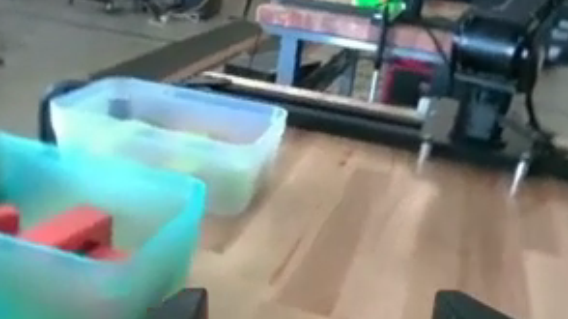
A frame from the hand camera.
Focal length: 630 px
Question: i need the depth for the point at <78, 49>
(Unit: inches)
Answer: 182.0

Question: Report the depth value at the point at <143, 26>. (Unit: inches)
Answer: 215.8

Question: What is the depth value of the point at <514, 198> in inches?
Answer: 25.1

